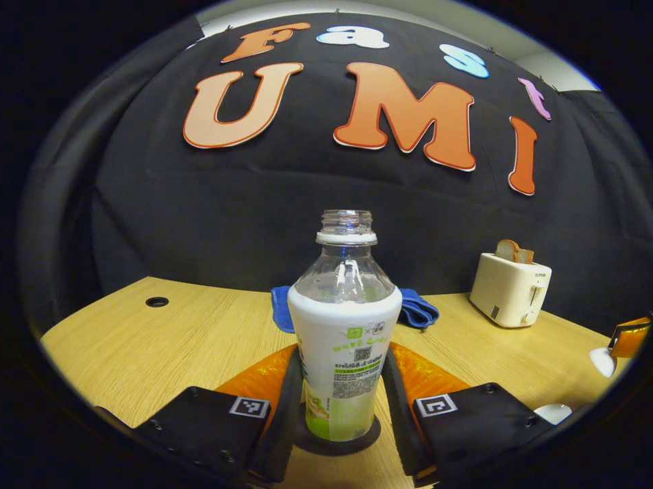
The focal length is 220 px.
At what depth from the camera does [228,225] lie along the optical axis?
1.421 feet

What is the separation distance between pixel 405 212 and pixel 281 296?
0.339 m

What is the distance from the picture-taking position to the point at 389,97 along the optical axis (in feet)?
1.233

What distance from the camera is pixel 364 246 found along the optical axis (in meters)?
0.096

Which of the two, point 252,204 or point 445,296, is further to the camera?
point 445,296

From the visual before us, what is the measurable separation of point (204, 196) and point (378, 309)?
0.460 metres

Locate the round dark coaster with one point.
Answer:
(344, 448)

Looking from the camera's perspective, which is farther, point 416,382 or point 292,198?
point 292,198

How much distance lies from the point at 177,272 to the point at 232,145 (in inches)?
14.42

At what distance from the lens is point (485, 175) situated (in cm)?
43.6

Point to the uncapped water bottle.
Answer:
(343, 339)

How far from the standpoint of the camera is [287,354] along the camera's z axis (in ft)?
0.379

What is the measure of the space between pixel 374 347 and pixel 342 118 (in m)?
0.466

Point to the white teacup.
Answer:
[551, 412]

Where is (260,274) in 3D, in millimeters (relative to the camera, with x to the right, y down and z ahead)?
(-149, 75, 474)

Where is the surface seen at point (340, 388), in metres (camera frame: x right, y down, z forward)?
(0.006, 0.088, 0.093)

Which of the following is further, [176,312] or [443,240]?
[443,240]

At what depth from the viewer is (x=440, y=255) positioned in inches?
19.30

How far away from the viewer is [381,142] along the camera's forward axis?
40.3 cm

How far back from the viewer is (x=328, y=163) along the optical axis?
412 mm
